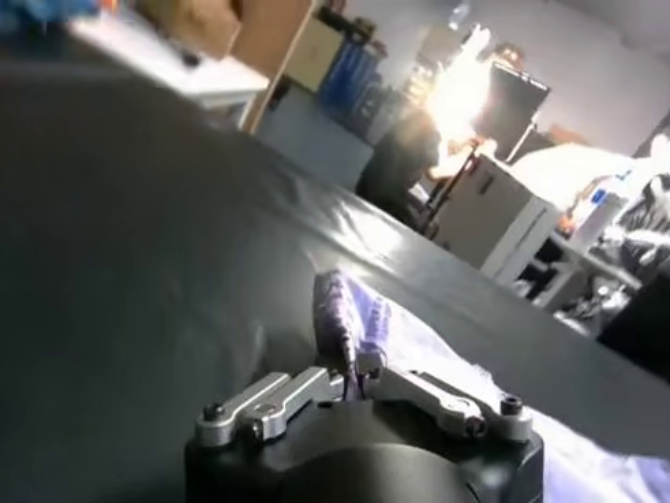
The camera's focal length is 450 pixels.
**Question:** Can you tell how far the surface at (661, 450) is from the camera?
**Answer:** 38.1 cm

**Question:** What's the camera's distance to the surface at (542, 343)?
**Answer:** 50.9 cm

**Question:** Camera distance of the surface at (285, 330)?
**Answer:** 35.3 cm

